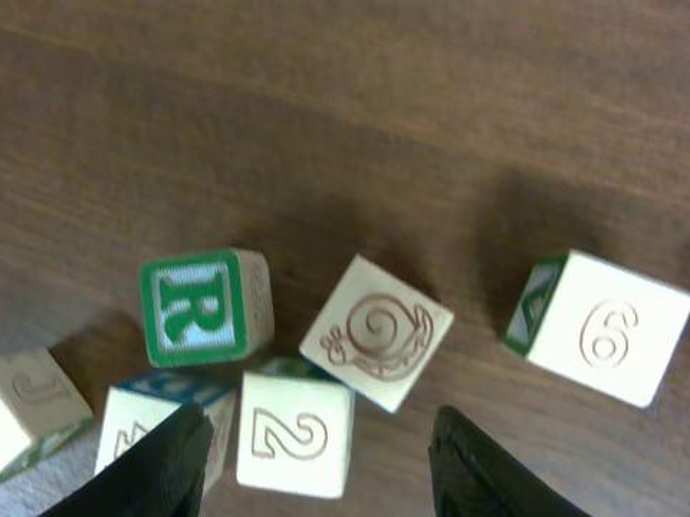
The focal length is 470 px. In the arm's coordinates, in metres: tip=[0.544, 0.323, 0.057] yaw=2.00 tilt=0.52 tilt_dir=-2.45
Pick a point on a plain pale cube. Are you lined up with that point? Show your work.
Plain pale cube: at (296, 408)
Spot straight below the gripper: (332, 396)
Gap right in the picture ≈ -0.009 m
Gap up in the picture ≈ -0.003 m
Picture right, in the arm's axes = (cos(yaw), sin(yaw)) = (cos(2.00), sin(2.00)) = (-0.416, 0.909)
Picture up, in the arm's axes = (-sin(yaw), cos(yaw)) = (-0.909, -0.416)
Move = gap right × picture right + gap up × picture up = -0.009 × (-0.416, 0.909) + (-0.003) × (-0.909, -0.416) = (0.006, -0.007) m
New position = tip + move = (0.544, 0.323) + (0.006, -0.007) = (0.550, 0.316) m
Length of the move = √(0.006² + (-0.007)²) = 0.009 m
Lined up (within 0.02 m)? 0.009 < 0.02, so yes
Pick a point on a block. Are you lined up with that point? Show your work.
Block: at (600, 316)
Spot straight below the gripper: (332, 396)
Gap right in the picture ≈ 0.066 m
Gap up in the picture ≈ 0.022 m
Picture right, in the arm's axes = (cos(yaw), sin(yaw)) = (cos(2.00), sin(2.00)) = (-0.416, 0.909)
Picture up, in the arm's axes = (-sin(yaw), cos(yaw)) = (-0.909, -0.416)
Move = gap right × picture right + gap up × picture up = 0.066 × (-0.416, 0.909) + 0.022 × (-0.909, -0.416) = (-0.047, 0.051) m
New position = tip + move = (0.544, 0.323) + (-0.047, 0.051) = (0.497, 0.374) m
Length of the move = √((-0.047)² + 0.051²) = 0.069 m
Lined up (within 0.02 m)? 0.069 ≥ 0.02, so no
